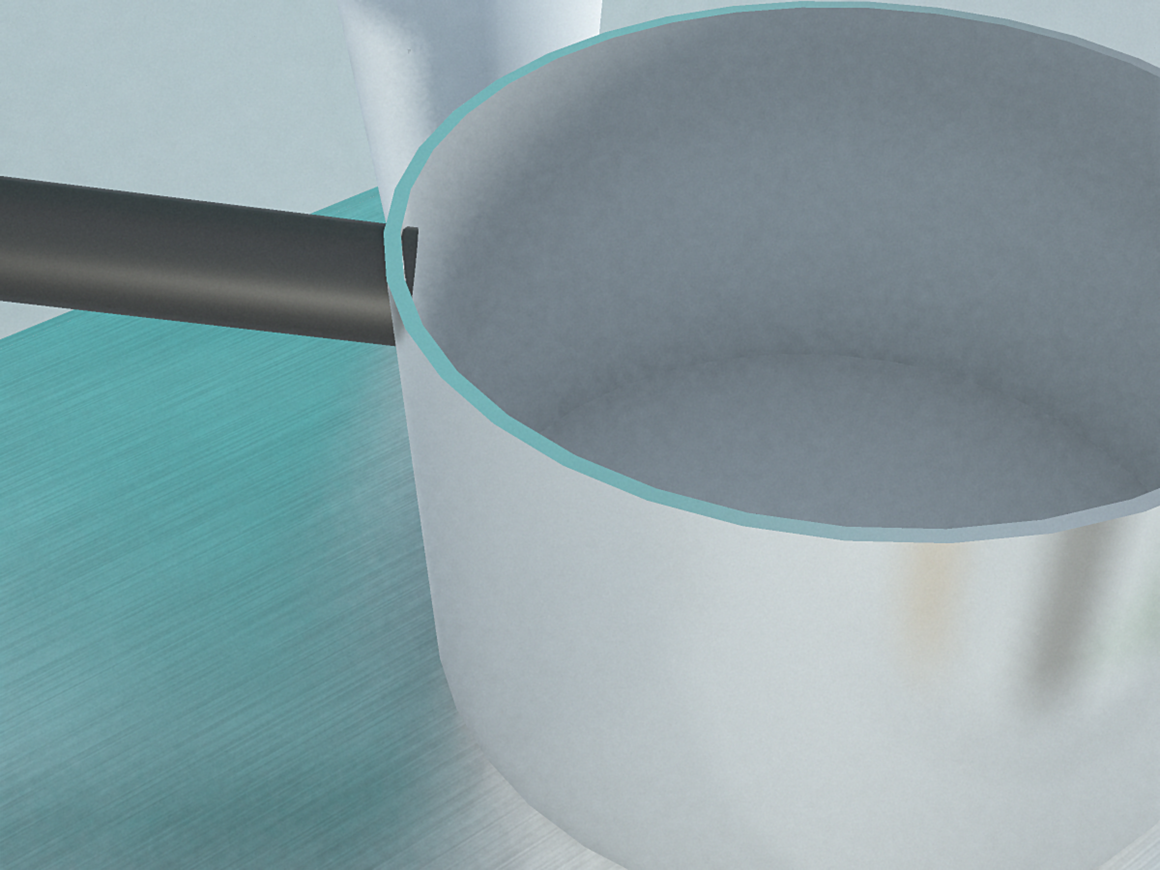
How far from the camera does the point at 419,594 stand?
383 mm

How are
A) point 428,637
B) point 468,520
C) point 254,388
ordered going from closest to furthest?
1. point 468,520
2. point 428,637
3. point 254,388

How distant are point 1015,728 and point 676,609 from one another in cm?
5.9

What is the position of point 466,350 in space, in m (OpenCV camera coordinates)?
(-0.024, -0.018, 0.375)

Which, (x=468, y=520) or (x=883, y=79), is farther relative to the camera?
(x=883, y=79)

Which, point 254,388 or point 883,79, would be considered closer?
point 883,79

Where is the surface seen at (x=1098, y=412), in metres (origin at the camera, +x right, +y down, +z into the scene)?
(0.118, -0.005, 0.406)

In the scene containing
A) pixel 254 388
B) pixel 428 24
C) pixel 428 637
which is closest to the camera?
pixel 428 637

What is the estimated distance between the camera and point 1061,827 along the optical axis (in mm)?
309

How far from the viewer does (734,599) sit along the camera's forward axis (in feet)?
0.881

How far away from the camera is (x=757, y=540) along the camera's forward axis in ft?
0.850

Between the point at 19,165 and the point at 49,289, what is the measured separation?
2.627 metres

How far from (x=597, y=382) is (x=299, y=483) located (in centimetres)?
7.4

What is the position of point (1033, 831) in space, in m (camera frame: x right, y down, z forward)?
(0.078, 0.068, 0.307)

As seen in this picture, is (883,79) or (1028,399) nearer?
(883,79)

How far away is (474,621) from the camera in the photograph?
1.053ft

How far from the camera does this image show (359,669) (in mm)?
367

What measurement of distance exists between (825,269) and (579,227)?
0.065 metres

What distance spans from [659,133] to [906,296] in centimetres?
7.5

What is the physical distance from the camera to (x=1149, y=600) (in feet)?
0.902

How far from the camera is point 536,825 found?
1.100 feet

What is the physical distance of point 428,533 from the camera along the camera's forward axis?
334 mm

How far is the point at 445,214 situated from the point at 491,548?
0.269ft
